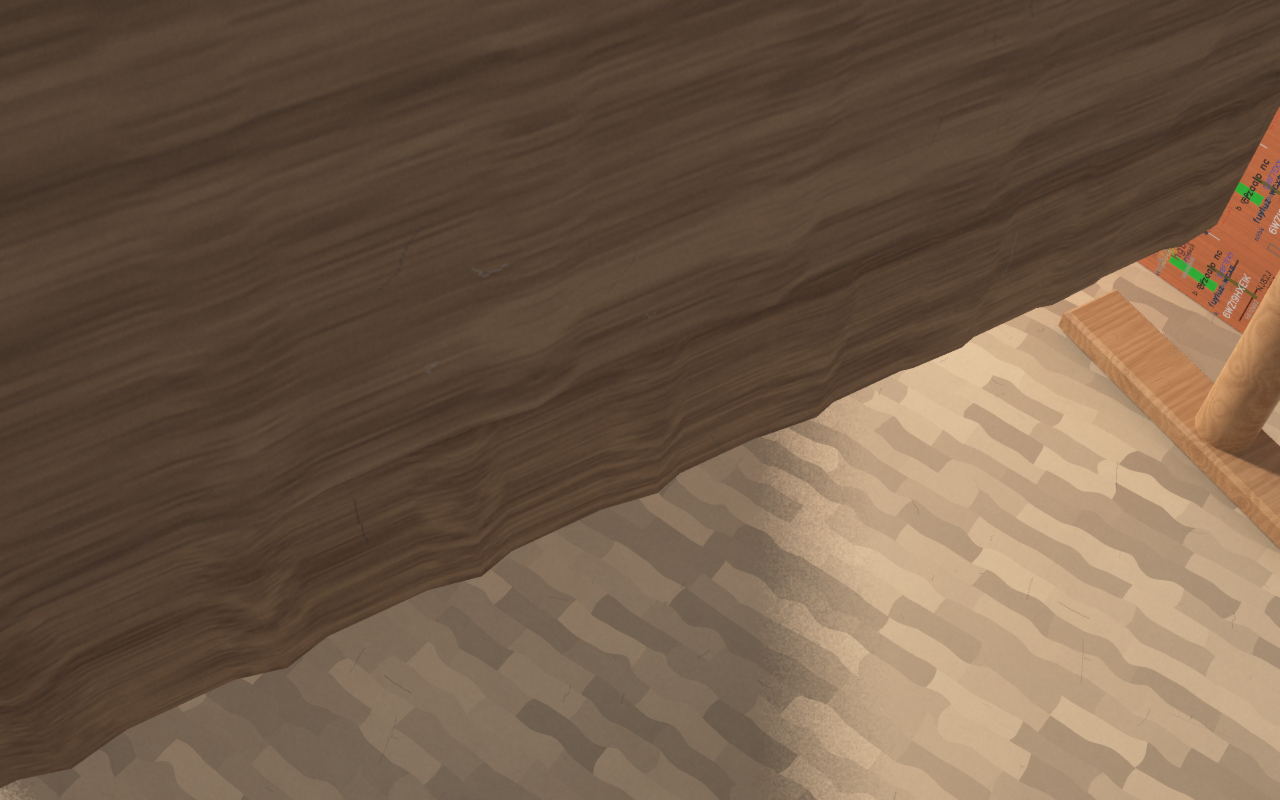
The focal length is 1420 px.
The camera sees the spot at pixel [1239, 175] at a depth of 453 mm.
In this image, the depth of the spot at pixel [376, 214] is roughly 217 mm.
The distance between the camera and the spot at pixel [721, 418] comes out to 391 mm.
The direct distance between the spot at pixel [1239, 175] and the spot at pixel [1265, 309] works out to 81 mm.
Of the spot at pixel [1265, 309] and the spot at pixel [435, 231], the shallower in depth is the spot at pixel [435, 231].
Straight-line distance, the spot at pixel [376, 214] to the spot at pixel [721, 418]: 188 mm.
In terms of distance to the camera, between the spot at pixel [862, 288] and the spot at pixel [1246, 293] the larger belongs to the spot at pixel [1246, 293].
